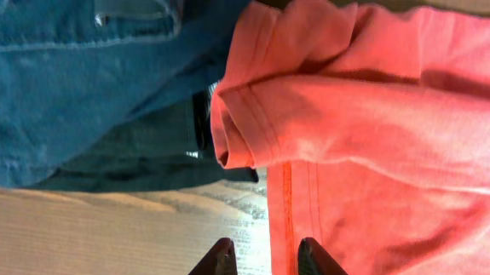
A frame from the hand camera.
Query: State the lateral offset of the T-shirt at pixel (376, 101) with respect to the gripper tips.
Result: My estimate is 0.064 metres to the right.
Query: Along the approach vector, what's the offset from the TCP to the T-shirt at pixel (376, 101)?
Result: Still 0.087 metres.
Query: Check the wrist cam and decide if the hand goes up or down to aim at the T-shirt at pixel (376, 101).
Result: Move the hand up.
